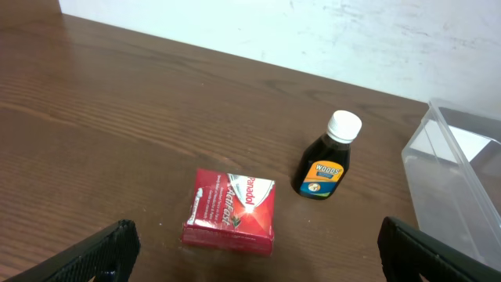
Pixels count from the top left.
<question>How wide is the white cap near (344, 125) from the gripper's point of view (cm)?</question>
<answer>About 2.9cm</answer>
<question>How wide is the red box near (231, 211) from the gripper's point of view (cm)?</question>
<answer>About 7.7cm</answer>
